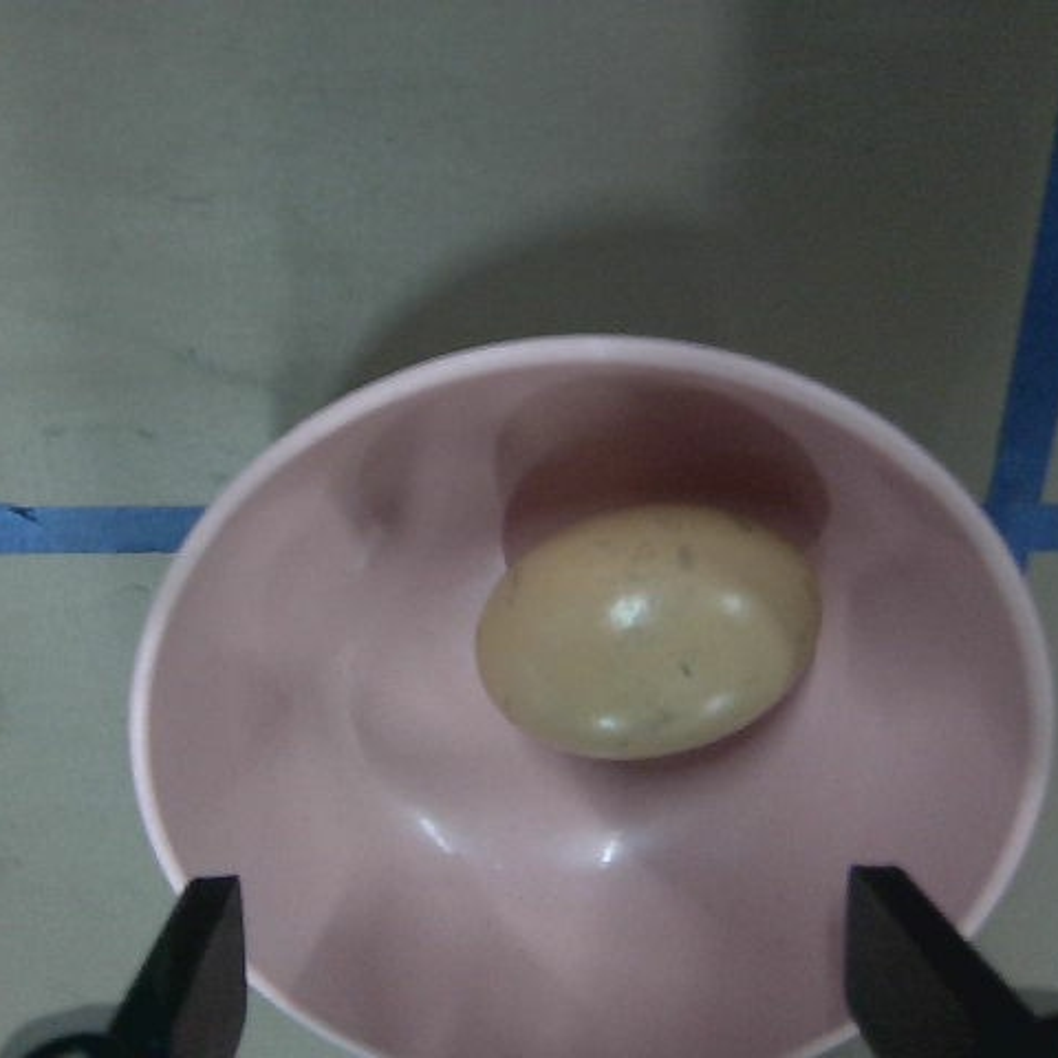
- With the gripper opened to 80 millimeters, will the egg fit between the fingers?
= yes
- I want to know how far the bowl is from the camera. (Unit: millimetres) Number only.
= 194
